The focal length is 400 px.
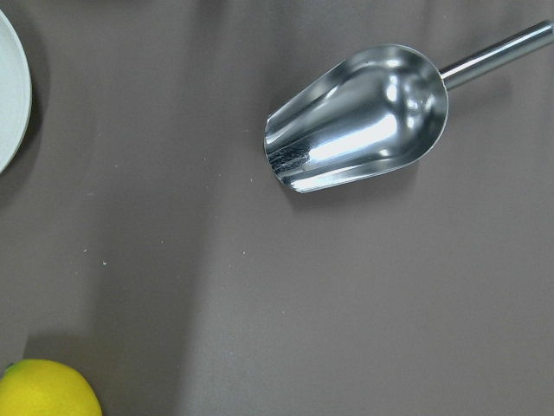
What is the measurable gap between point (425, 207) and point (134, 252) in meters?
0.254

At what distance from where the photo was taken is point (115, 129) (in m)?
0.341

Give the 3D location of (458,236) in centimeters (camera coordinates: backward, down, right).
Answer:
(-35.2, 2.6, 15.8)

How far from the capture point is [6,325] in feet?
1.099

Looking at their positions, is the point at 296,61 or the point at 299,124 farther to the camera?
the point at 296,61

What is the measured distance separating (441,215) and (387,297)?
8.6 centimetres

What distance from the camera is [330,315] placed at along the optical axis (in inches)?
13.65

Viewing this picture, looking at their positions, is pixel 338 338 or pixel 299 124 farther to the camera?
pixel 338 338

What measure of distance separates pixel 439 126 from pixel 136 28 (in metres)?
0.263

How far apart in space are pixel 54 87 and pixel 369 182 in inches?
11.04

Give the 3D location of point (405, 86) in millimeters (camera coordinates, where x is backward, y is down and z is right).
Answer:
(-313, -94, 100)

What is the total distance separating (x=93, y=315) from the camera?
338mm

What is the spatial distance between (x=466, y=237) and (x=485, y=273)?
3.6 cm

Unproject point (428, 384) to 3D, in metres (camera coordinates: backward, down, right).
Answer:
(-0.350, 0.155, 0.131)

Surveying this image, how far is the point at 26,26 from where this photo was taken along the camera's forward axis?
0.339 m

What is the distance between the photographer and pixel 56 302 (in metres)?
0.337

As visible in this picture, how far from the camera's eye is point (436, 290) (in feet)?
1.150

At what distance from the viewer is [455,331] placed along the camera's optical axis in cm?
35.1

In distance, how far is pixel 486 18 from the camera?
13.92 inches

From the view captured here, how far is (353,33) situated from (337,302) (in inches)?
9.25
